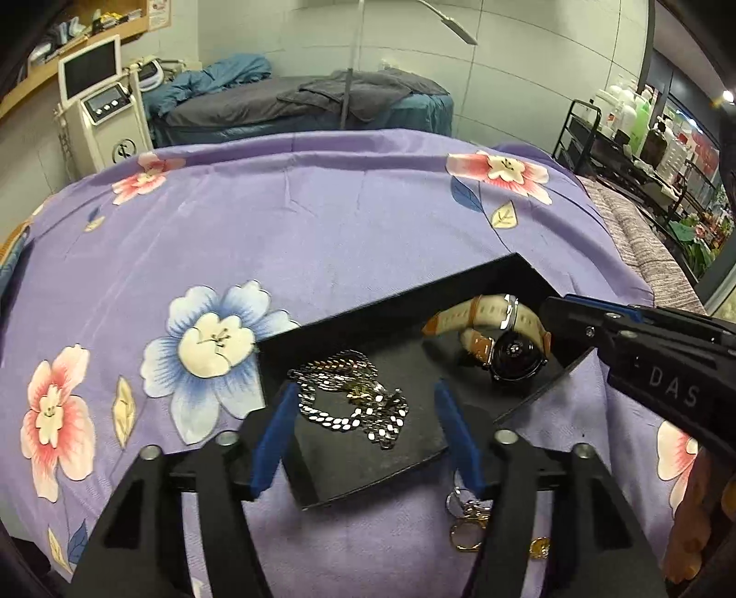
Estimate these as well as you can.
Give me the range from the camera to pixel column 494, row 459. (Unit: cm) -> Roughly 6.7 cm
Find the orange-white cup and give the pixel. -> Orange-white cup not visible
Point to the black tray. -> column 382, row 465
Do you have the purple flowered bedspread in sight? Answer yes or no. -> Yes
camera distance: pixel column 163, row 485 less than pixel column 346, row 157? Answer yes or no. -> Yes
